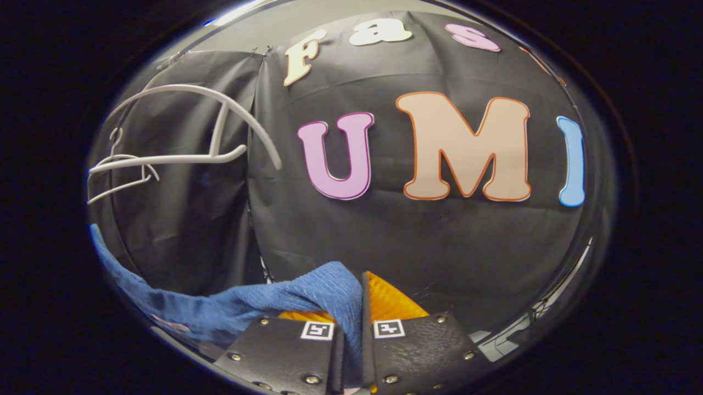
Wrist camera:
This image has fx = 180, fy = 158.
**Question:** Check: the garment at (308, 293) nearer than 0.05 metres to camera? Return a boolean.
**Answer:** False

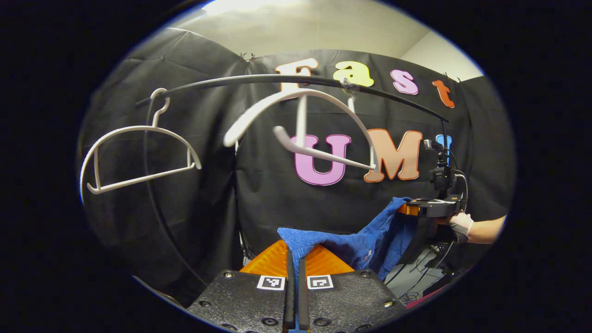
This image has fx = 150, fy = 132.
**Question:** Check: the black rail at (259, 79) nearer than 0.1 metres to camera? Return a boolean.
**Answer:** False

